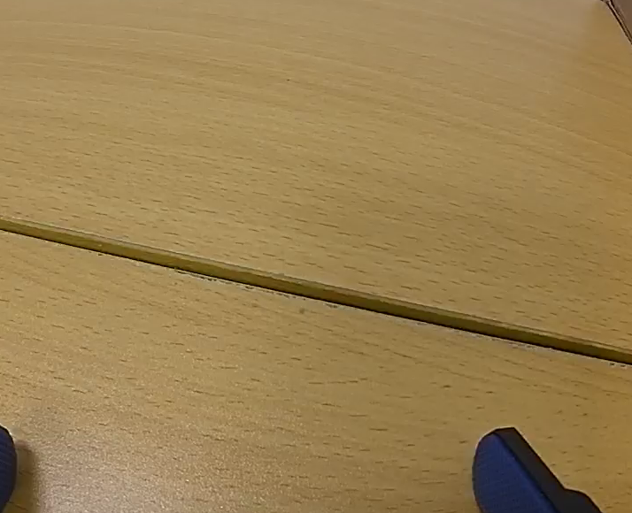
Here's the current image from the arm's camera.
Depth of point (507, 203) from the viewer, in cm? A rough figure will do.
About 18 centimeters.

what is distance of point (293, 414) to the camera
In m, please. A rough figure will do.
About 0.13 meters from the camera.

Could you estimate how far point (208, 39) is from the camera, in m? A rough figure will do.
Looks like 0.22 meters.

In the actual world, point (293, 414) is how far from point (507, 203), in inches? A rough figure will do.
approx 4 inches

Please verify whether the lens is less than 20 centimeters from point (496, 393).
yes

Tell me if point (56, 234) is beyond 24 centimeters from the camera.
no

